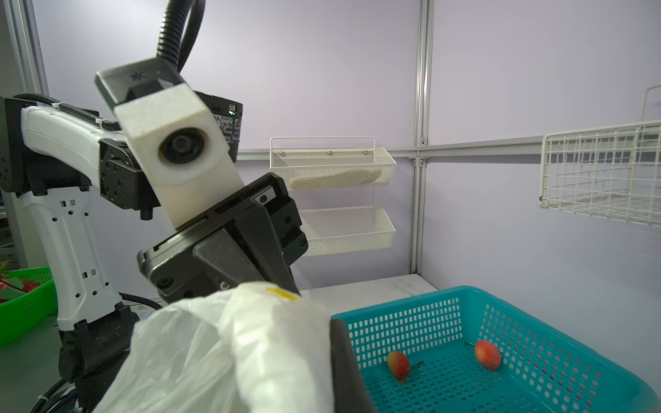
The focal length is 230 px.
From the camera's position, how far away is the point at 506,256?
503 millimetres

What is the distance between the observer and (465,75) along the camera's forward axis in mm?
585

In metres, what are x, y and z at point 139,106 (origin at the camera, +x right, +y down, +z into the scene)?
(-0.069, -0.032, 0.085)

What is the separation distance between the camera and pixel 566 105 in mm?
384

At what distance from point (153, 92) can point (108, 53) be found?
745 millimetres

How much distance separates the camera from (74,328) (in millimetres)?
334

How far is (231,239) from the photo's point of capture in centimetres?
13.5

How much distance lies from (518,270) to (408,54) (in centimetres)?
63.2

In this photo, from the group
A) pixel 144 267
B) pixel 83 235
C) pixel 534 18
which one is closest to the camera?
pixel 144 267

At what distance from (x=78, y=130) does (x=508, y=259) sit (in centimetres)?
74.4

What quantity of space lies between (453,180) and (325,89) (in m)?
0.444

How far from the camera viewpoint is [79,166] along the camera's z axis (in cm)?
27.3

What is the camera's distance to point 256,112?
663 mm

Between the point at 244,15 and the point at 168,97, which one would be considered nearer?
the point at 168,97

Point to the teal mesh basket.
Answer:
(536, 322)

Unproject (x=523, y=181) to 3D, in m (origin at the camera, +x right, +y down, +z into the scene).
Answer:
(0.395, -0.033, 0.465)

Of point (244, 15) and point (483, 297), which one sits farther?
point (244, 15)

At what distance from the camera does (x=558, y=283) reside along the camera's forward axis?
1.352 ft
